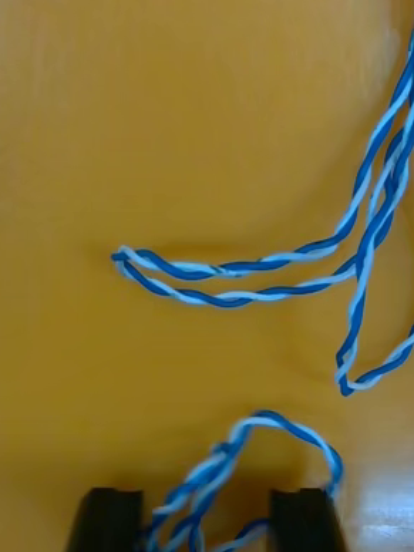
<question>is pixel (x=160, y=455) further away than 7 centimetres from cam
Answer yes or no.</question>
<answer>Yes</answer>
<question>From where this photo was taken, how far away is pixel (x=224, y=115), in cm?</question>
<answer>~8.8 centimetres</answer>
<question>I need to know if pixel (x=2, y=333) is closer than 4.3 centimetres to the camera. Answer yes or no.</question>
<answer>No</answer>
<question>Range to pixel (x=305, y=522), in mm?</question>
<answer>~96 millimetres</answer>
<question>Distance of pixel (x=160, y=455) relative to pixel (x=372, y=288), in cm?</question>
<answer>~4.9 centimetres</answer>
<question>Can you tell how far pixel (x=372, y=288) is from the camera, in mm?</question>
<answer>~97 millimetres</answer>
